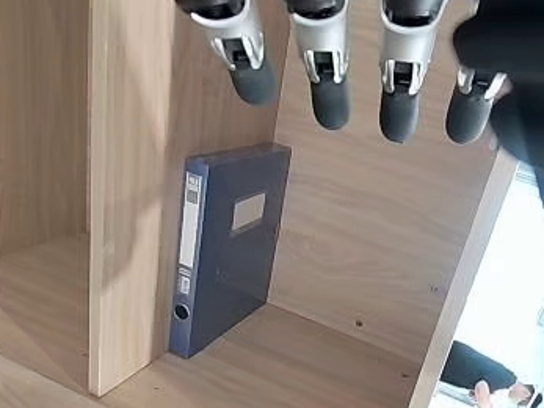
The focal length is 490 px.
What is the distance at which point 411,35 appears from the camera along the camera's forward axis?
0.153 meters

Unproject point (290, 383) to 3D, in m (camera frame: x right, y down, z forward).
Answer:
(0.024, 0.252, 0.671)

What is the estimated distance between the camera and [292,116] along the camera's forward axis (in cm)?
81.3

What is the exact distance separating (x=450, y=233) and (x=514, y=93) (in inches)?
28.19

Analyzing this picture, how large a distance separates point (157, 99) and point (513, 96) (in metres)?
0.551

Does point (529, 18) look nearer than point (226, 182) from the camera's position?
Yes

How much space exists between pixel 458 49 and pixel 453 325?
37.5 cm

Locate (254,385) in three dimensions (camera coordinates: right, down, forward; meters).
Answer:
(-0.025, 0.246, 0.659)

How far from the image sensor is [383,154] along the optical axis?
2.483 ft

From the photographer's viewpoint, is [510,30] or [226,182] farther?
[226,182]

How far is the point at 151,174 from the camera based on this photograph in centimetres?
60.2

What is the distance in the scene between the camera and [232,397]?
0.631m

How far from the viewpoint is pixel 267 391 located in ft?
2.136

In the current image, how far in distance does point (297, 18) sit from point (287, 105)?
0.667 meters

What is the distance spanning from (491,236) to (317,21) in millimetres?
285

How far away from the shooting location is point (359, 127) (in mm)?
765

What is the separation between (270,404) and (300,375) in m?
0.075

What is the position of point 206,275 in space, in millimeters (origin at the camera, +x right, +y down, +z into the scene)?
(-88, 97, 684)

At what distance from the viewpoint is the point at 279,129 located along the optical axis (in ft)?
2.714

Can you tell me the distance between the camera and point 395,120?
0.191 meters
